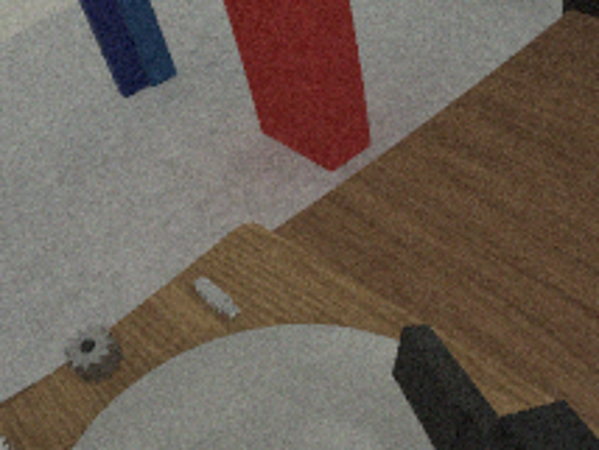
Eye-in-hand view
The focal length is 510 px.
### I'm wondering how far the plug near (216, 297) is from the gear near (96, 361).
around 9.4 cm

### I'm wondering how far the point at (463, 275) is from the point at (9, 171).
around 205.7 cm

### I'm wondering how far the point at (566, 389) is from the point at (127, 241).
around 135.1 cm

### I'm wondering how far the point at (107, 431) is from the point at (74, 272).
around 122.8 cm

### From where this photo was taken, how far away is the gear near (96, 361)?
around 30.5 cm

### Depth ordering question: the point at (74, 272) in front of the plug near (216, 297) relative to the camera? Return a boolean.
false

